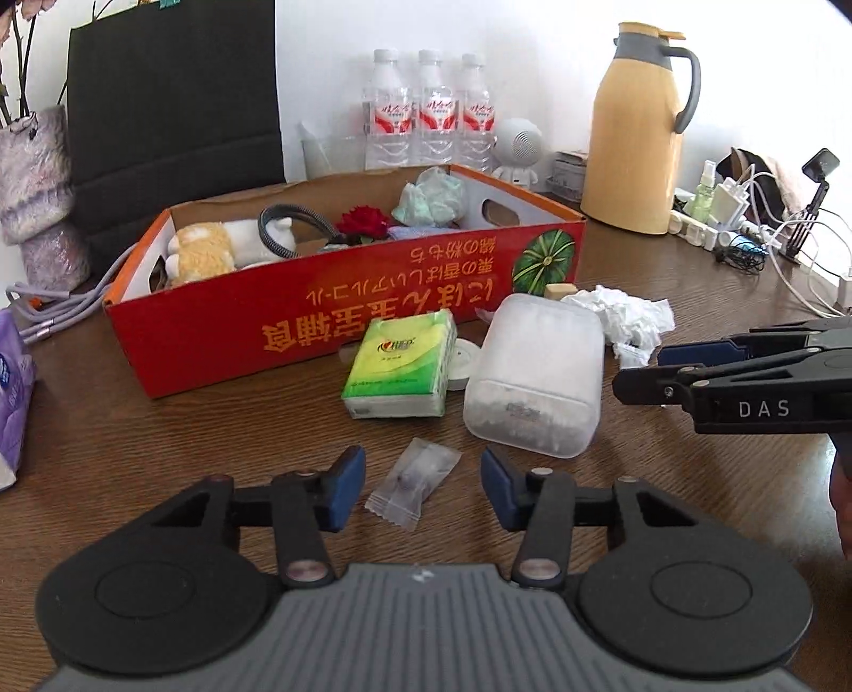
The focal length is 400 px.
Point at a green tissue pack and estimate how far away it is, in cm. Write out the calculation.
Pixel: (400, 368)
Edges: (353, 365), (448, 362)
Apparent span = sqrt((448 - 353)^2 + (365 - 362)^2) = 95 px
True span ≈ 5.1 cm
Depth = focal length * true span / apparent span = 400 * 5.1 / 95 = 21.5 cm
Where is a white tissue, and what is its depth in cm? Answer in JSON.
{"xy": [634, 323], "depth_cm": 24.3}
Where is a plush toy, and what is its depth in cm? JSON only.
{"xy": [202, 250], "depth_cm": 27.0}
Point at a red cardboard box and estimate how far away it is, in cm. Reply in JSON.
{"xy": [250, 320], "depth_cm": 20.8}
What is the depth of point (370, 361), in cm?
21.0
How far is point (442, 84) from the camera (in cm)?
45.0
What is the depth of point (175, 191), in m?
0.34
